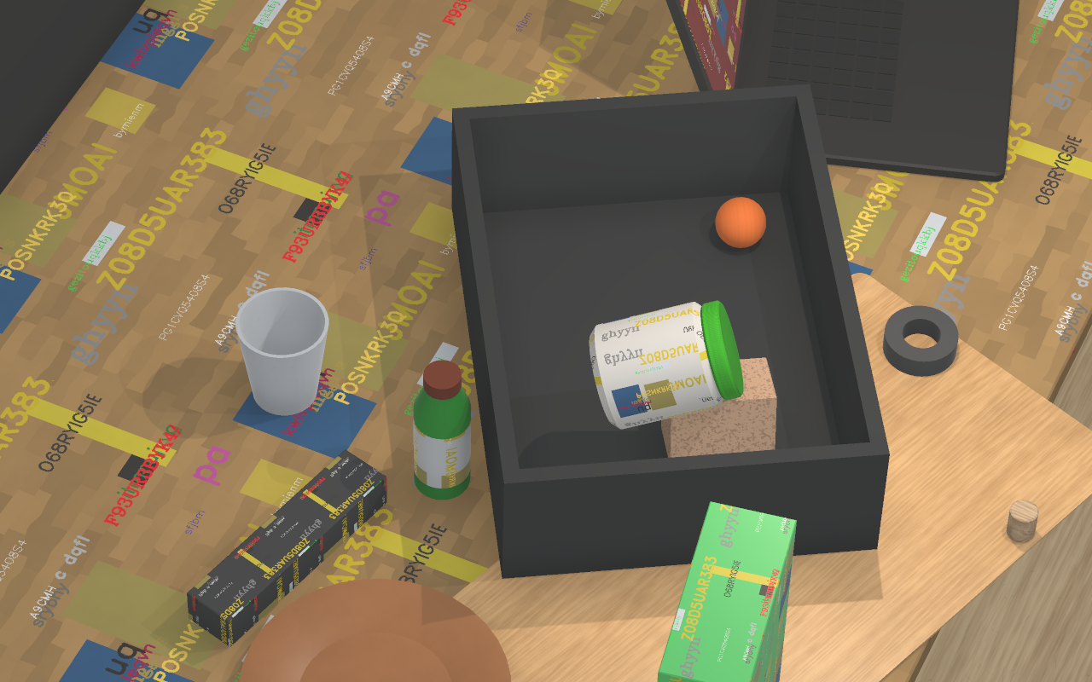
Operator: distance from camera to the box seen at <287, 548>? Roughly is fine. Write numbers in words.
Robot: three hundred twenty-seven centimetres
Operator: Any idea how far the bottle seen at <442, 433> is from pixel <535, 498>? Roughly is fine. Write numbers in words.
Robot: eleven centimetres
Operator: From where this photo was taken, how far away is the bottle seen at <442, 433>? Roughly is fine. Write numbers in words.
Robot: three hundred twenty-eight centimetres
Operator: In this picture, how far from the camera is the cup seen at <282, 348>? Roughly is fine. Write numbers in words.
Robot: three hundred forty-one centimetres
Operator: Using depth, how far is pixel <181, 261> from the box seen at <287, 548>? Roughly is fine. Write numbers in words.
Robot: thirty-five centimetres
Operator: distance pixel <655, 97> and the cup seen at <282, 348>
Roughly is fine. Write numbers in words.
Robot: thirty-seven centimetres
